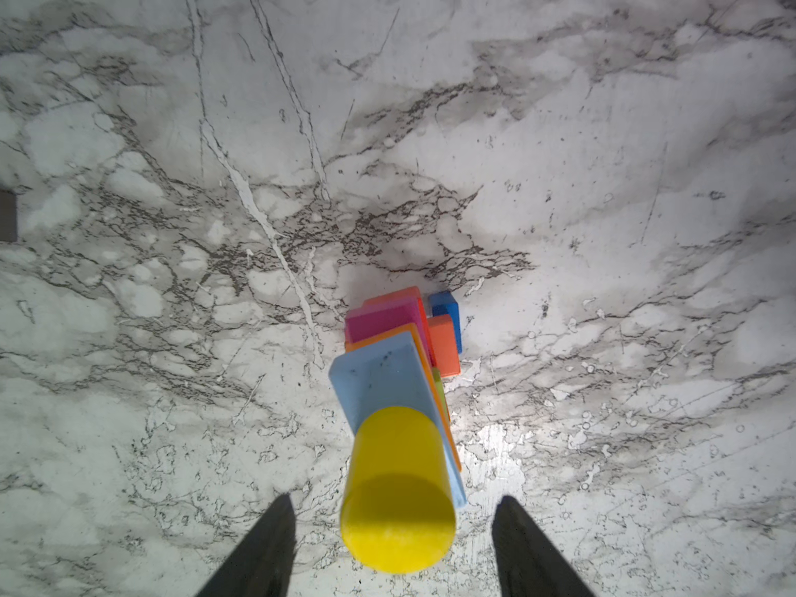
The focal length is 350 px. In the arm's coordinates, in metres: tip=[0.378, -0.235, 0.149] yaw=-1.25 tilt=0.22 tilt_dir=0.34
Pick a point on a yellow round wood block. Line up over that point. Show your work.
Yellow round wood block: pixel (397, 484)
Spot straight below the gripper: (389, 519)
Offset right in the image ≈ 0.003 m
Offset up in the image ≈ 0.014 m
Image right, in the arm's axes = (cos(yaw), sin(yaw)) = (cos(-1.25), sin(-1.25)) = (0.315, -0.949)
Image up, in the arm's axes = (-sin(yaw), cos(yaw)) = (0.949, 0.315)
Move = offset right * image right + offset up * image up = 0.003 * (0.315, -0.949) + 0.014 * (0.949, 0.315) = (0.014, 0.002) m
Target = tip + move = (0.378, -0.235) + (0.014, 0.002) = (0.392, -0.233) m
Length of the move = sqrt(0.014^2 + 0.002^2) = 0.014 m
Lined up already (within 0.02 m)? 0.014 < 0.02, so yes
